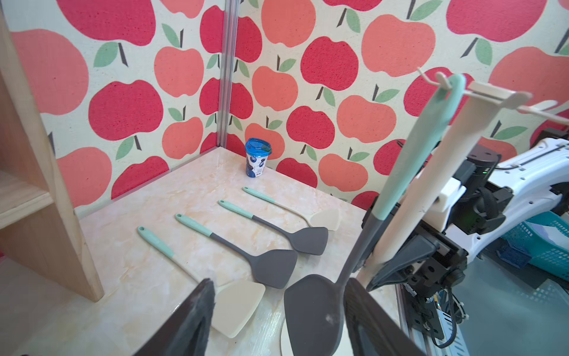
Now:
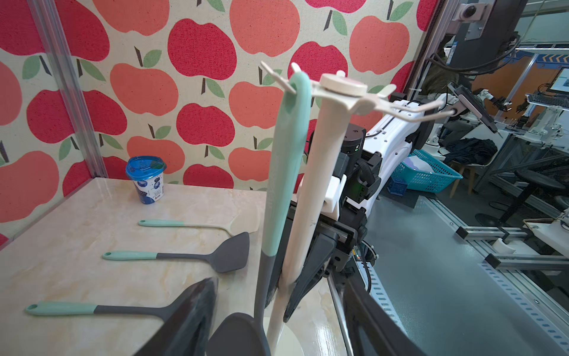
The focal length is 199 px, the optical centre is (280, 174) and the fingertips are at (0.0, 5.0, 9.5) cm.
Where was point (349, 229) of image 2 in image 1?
[453, 244]
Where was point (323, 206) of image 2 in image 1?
[435, 202]
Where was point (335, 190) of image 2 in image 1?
[451, 191]
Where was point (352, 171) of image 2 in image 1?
[470, 196]
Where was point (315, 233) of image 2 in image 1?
[415, 231]
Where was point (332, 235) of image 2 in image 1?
[433, 241]
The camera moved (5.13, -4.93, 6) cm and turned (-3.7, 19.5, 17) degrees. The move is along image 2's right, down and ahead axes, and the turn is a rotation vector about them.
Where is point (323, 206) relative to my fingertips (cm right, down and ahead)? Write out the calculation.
Same point in image 1: (435, 202)
Lens distortion: small
Corrected for the turn = (435, 202) rotated by (3.7, -19.5, -17) degrees = (346, 156)
Shift in y = 156 − 206 = -50 px
Pixels from centre = 156 − 174 = -18 px
Depth = (focal length × move down − pixels from centre × move ahead) / shift = (199 × (-4.93) − (-18) × 6) / (-50) = (-981.07 − (-108)) / (-50) = -873.07 / (-50) = 17.5 cm
Right of the camera = (x − centre x) × depth / focal length = (323 − 280) × 17.5 / 199 = 3.8 cm
Down from the camera = (y − centre y) × depth / focal length = (206 − 174) × 17.5 / 199 = 2.8 cm
From the fingertips = (right, down, depth) − fingertips = (3.8, 2.8, 17.5) − (0.0, 5.0, 9.5) = (3.8, -2.2, 8.0) cm
If I closed now, would that point be between the fingertips? no
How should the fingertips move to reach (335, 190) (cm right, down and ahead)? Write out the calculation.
Same point in image 1: (451, 191)
Lens distortion: small
Corrected for the turn = (451, 191) rotated by (3.7, -19.5, -17) degrees = (355, 144)
Shift in y = 144 − 190 = -46 px
Pixels from centre = 144 − 174 = -30 px
Depth = (focal length × move down − pixels from centre × move ahead) / shift = (199 × (-4.93) − (-30) × 6) / (-46) = (-981.07 − (-180)) / (-46) = -801.07 / (-46) = 17.4 cm
Right of the camera = (x − centre x) × depth / focal length = (335 − 280) × 17.4 / 199 = 4.8 cm
Down from the camera = (y − centre y) × depth / focal length = (190 − 174) × 17.4 / 199 = 1.4 cm
From the fingertips = (right, down, depth) − fingertips = (4.8, 1.4, 17.4) − (0.0, 5.0, 9.5) = (4.8, -3.6, 7.9) cm
If I closed now, would that point be between the fingertips? no
